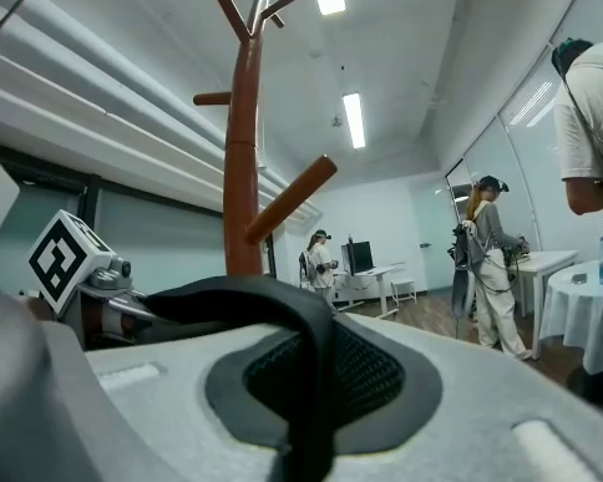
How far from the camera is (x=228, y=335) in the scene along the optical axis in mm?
80

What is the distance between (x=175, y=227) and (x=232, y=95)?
206.5cm

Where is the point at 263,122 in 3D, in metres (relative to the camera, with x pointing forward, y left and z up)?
(2.719, 0.660, 1.909)

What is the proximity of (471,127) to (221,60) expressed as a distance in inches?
139.21

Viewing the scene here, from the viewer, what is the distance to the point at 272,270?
3495 millimetres

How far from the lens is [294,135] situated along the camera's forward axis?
316.4 cm

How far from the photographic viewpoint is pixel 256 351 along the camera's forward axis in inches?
2.73

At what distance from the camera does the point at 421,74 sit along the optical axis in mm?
1816

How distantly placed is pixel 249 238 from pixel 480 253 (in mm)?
1872

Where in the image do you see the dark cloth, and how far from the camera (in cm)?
[314, 391], 9.4 cm

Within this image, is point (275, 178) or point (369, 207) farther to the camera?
point (369, 207)

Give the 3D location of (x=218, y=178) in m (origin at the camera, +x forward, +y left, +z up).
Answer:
(1.864, 0.886, 0.641)

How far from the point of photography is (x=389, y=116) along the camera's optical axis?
110.97 inches

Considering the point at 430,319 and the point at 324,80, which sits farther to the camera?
the point at 430,319

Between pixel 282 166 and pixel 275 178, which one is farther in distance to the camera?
pixel 282 166

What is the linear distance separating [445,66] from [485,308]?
10.648 ft

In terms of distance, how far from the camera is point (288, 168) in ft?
11.967

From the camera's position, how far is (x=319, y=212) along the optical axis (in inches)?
154.28
